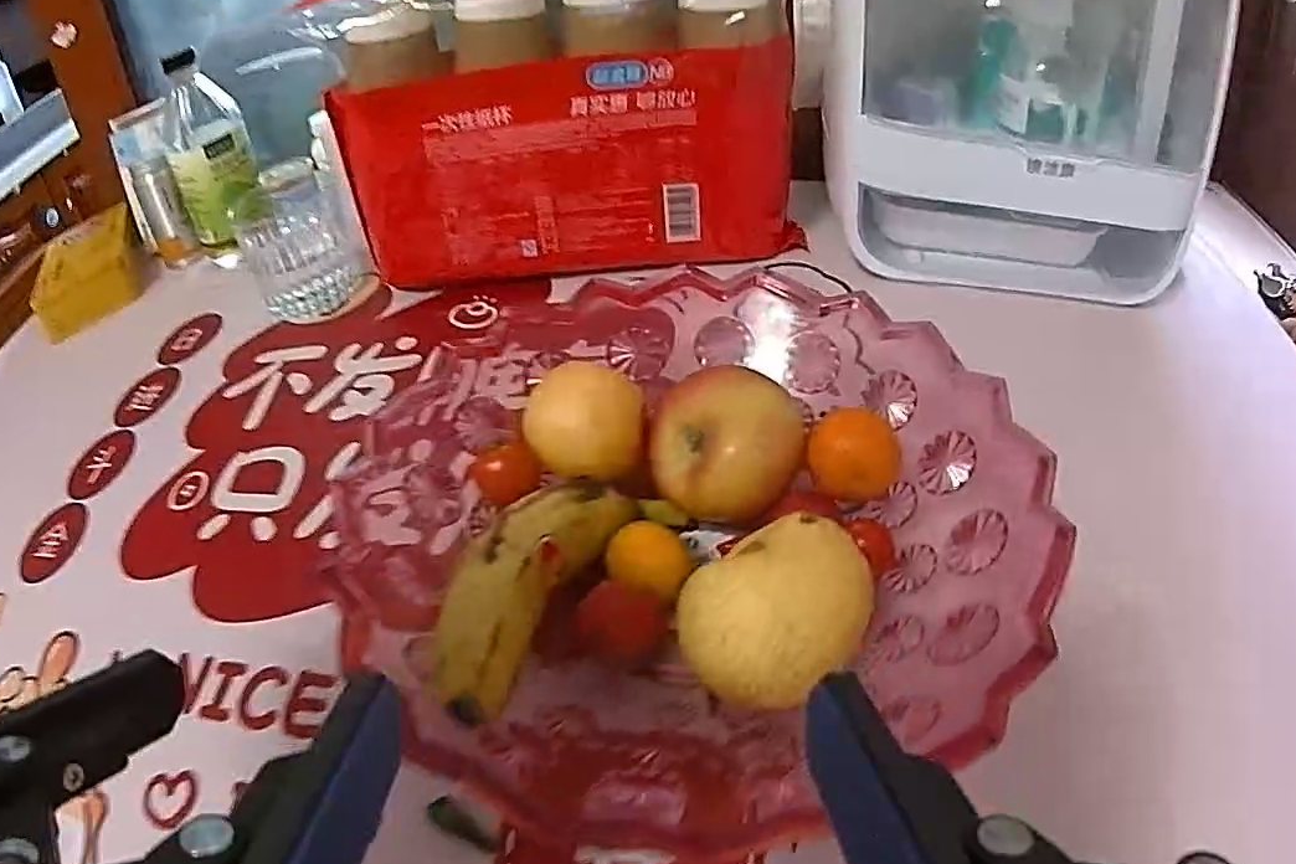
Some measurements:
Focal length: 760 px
How wide must the gripper open to fit around the red apple, in millimeters? No need to be exact. Tell me briefly.
Somewhere near 63mm.
what depth is the white dispenser box at
I need it in millimeters. No need to be exact. Answer in a sentence.
The white dispenser box sits about 346mm away.
Can you tell me which is farther away, the red apple or the banana? Tell me briefly.
the red apple
